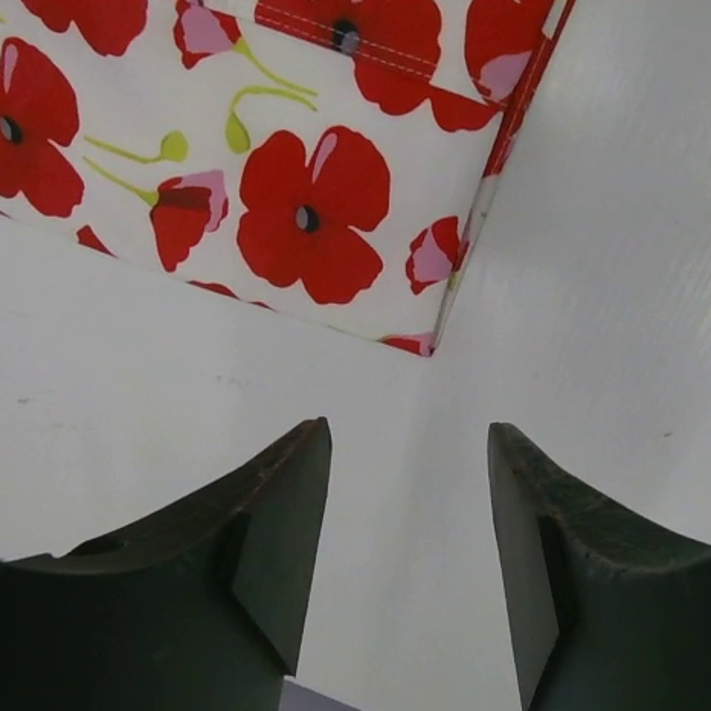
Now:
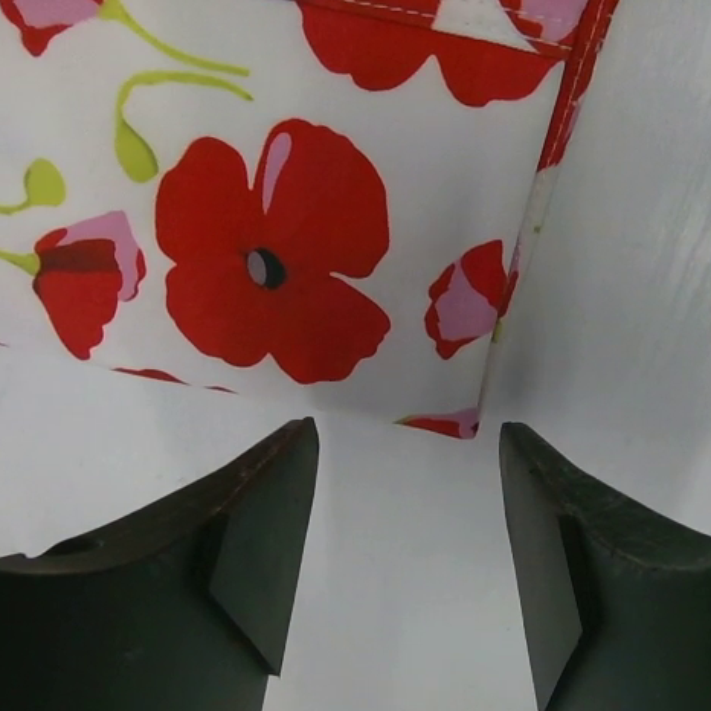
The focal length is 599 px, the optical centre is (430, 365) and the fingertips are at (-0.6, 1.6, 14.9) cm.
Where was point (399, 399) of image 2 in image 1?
[382, 322]
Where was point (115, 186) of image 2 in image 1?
[220, 154]
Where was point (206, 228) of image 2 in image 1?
[273, 188]
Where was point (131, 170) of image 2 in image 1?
[233, 145]
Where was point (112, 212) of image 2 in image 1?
[214, 170]
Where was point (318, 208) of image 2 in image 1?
[347, 183]
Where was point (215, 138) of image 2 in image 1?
[290, 131]
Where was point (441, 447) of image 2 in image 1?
[406, 362]
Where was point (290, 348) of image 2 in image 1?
[315, 276]
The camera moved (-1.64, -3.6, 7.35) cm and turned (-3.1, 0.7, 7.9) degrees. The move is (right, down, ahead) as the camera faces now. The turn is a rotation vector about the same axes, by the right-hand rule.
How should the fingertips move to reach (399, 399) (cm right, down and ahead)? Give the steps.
Match in image 1: (382, 322)
Lens distortion: small
With the camera's turn undone = (382, 322) rotated by (3.1, -0.7, -7.9) degrees = (367, 297)
Shift in y = 297 - 399 = -102 px
Pixels from centre = 297 - 365 = -68 px
Depth = (focal length * move down - pixels from centre * move ahead) / shift = (599 * (-3.6) - (-68) * 7.35) / (-102) = (-2156.4 - (-499.8)) / (-102) = -1656.6 / (-102) = 16.2 cm
Right of the camera = (x - centre x) * depth / focal length = (399 - 430) * 16.2 / 599 = -0.8 cm
Down from the camera = (y - centre y) * depth / focal length = (399 - 365) * 16.2 / 599 = 0.9 cm
From the fingertips = (right, down, depth) - fingertips = (-0.8, 0.9, 16.2) - (-0.6, 1.6, 14.9) = (-0.2, -0.7, 1.3) cm
Would the fingertips close on that exact spot? maybe
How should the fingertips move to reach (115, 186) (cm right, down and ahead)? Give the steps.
Match in image 1: (220, 154)
Lens distortion: small
With the camera's turn undone = (220, 154) rotated by (3.1, -0.7, -7.9) degrees = (178, 148)
Shift in x = 178 - 115 = 63 px
Pixels from centre = 178 - 430 = -252 px
Depth = (focal length * move right - pixels from centre * move ahead) / shift = (599 * (-1.64) - (-252) * 7.35) / 63 = (-982.36 - (-1852.2)) / 63 = 869.84 / 63 = 13.8 cm
Right of the camera = (x - centre x) * depth / focal length = (115 - 430) * 13.8 / 599 = -7.3 cm
Down from the camera = (y - centre y) * depth / focal length = (186 - 365) * 13.8 / 599 = -4.1 cm
From the fingertips = (right, down, depth) - fingertips = (-7.3, -4.1, 13.8) - (-0.6, 1.6, 14.9) = (-6.7, -5.7, -1.1) cm
Would the fingertips close on that exact spot? no
